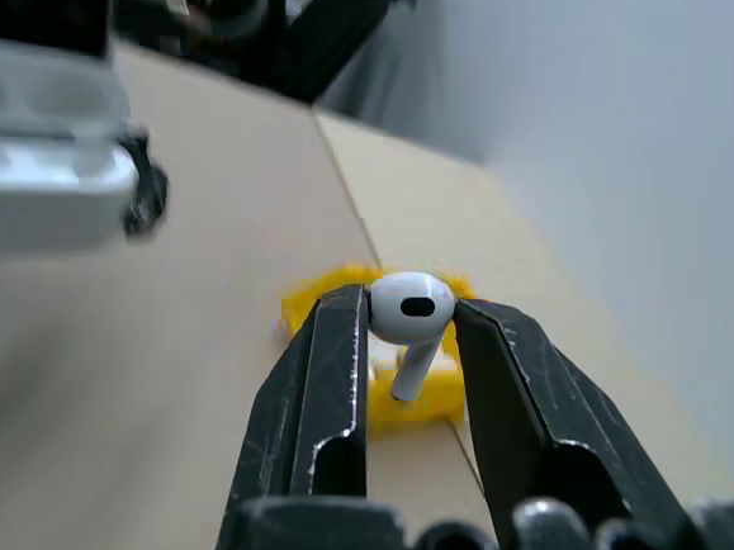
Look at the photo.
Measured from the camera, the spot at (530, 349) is 2.8 in away.
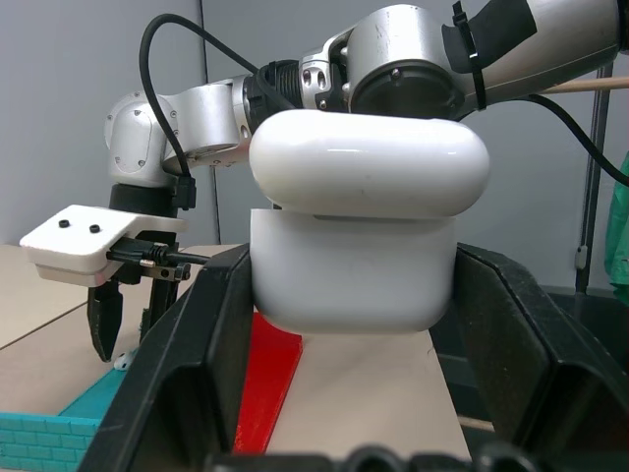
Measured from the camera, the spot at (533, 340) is 2.4 in away.
